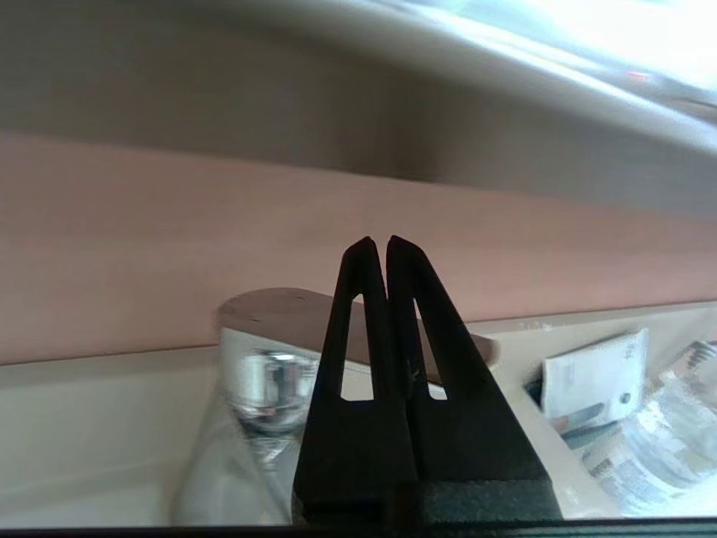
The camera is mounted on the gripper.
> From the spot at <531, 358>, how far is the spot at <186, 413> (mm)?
roughly 283 mm
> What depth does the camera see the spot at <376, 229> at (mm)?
About 260 mm.
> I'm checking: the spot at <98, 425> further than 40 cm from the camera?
no
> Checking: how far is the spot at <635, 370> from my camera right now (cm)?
Estimated at 46.5 cm.
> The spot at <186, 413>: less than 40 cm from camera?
yes
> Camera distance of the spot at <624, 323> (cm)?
Approximately 44.9 cm.
